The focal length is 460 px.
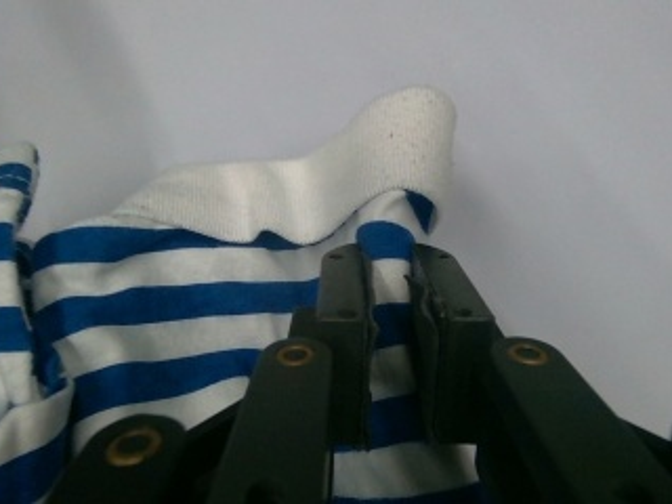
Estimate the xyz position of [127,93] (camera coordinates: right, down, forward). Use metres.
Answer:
(-0.079, -0.060, 0.173)

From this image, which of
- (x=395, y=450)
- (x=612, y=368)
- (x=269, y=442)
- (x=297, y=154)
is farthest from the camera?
(x=297, y=154)

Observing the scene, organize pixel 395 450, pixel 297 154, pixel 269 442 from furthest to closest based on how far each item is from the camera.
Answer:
pixel 297 154
pixel 395 450
pixel 269 442

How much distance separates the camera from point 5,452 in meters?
0.07

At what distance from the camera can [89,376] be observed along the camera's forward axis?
0.269ft

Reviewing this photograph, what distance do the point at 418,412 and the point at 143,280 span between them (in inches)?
2.32

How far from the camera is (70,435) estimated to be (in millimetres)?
79

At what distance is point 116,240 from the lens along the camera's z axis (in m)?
0.09

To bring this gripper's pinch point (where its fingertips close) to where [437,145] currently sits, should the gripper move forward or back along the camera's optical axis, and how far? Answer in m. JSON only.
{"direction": "back", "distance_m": 0.020}

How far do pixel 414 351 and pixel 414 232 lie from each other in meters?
0.03

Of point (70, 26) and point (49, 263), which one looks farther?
point (70, 26)

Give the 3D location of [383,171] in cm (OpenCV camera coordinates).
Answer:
(0.9, -1.6, 9.1)

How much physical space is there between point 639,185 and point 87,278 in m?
0.17

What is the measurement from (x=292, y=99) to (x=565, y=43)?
0.361ft

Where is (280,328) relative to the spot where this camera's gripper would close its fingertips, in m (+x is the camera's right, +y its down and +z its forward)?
(-0.023, 0.010, -0.013)

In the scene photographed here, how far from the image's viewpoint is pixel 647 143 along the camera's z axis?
0.529 ft

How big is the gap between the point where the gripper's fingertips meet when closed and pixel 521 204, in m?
0.07

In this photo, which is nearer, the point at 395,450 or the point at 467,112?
the point at 395,450

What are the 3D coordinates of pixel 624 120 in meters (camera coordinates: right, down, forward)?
(0.106, -0.048, 0.165)

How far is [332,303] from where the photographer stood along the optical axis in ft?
0.26

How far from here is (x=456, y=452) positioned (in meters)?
0.08

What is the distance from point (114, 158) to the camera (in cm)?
16.4

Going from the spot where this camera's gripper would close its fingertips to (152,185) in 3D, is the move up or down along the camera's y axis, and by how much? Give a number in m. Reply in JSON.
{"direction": "up", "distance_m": 0.021}

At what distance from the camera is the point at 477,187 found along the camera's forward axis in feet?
0.51

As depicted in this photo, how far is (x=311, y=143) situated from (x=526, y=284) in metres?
0.09

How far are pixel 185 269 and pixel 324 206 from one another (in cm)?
3.3

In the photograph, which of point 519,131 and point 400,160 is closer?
point 400,160
